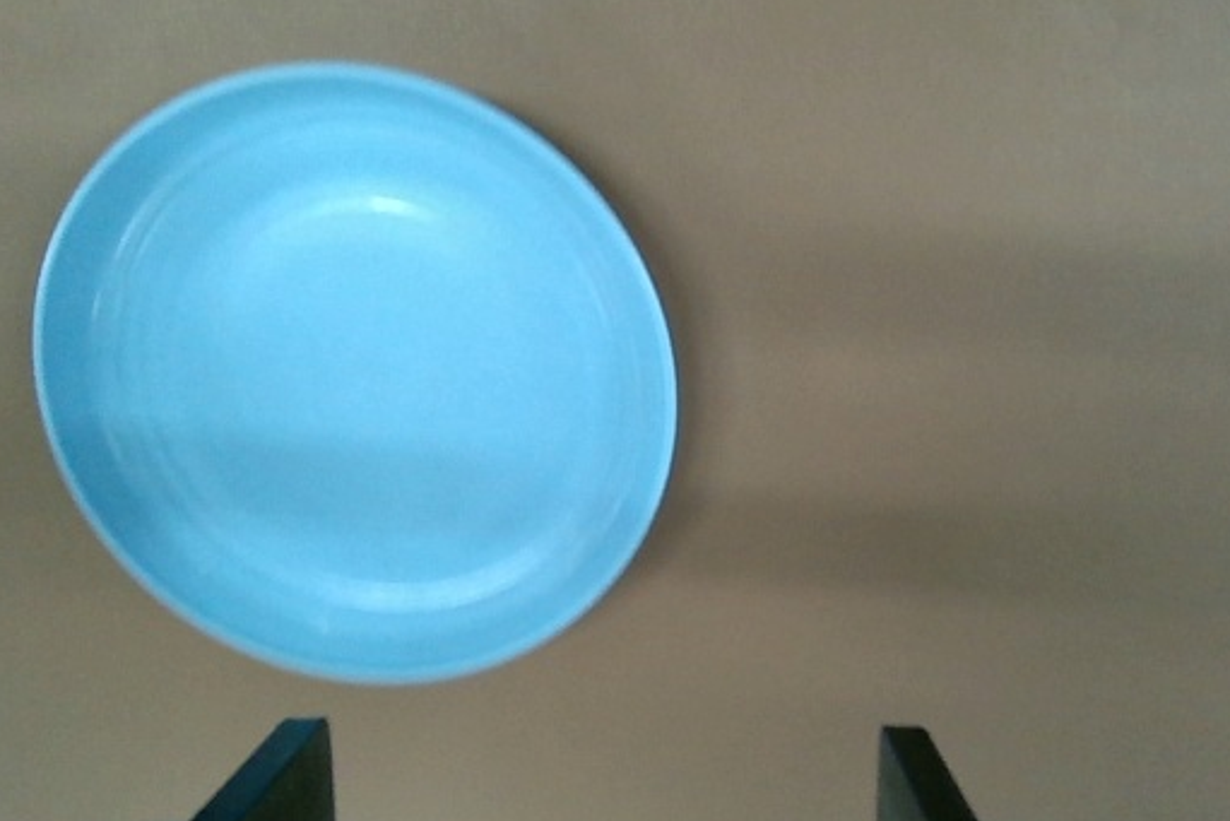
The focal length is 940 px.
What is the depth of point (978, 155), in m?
0.29
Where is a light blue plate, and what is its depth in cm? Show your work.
Location: (357, 362)
Edges: (34, 371), (672, 371)
Size in pixels = 672 - 34 = 638 px
Real size: about 19.9 cm
Depth = focal length * real size / size in pixels = 940 * 19.9 / 638 = 29.3 cm
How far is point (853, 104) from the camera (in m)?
0.29
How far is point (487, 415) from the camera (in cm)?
30.9
